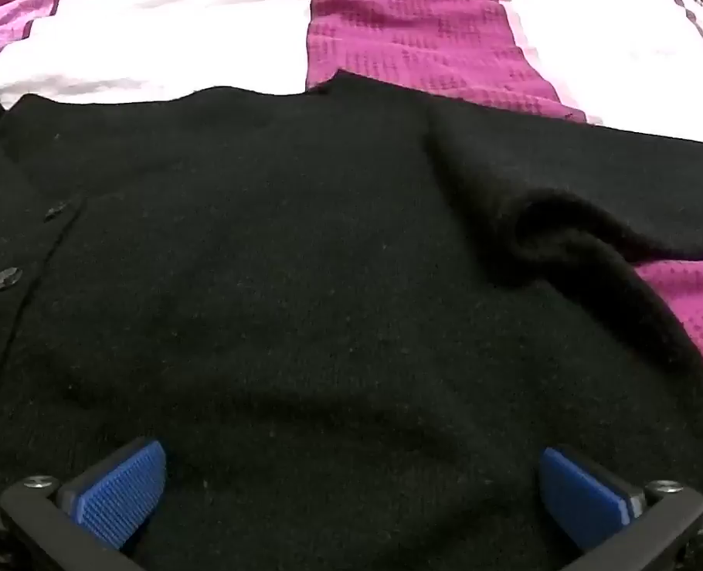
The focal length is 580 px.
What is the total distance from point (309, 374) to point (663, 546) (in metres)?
0.11

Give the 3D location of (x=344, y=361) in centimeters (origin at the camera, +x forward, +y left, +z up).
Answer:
(16.2, 0.2, -2.1)

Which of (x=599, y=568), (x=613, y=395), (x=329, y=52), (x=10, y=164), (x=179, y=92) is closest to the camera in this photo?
(x=599, y=568)

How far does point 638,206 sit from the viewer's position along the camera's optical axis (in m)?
0.23

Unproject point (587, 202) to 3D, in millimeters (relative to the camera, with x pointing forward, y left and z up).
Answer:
(199, -86, 31)

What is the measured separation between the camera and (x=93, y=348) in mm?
161

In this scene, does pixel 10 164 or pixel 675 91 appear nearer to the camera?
pixel 10 164

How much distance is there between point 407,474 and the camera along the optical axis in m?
0.14

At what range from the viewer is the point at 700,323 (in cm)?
20.0

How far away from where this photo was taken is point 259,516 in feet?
0.42

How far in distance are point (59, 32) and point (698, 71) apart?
61.9 centimetres

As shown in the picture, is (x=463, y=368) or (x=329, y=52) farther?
(x=329, y=52)

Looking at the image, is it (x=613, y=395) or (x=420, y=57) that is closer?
(x=613, y=395)

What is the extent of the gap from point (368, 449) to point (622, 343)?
0.315 ft

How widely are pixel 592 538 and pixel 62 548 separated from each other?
92mm

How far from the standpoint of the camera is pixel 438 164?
272 millimetres

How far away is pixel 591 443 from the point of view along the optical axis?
0.14 m

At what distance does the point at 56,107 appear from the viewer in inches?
12.63

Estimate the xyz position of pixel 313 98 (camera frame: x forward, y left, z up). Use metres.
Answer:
(0.349, 0.024, 0.117)

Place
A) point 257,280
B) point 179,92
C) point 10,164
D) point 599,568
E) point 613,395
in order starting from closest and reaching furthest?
point 599,568
point 613,395
point 257,280
point 10,164
point 179,92

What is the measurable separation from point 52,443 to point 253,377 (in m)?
0.06

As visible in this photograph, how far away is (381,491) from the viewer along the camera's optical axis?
0.432ft

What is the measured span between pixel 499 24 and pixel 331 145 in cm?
31.2
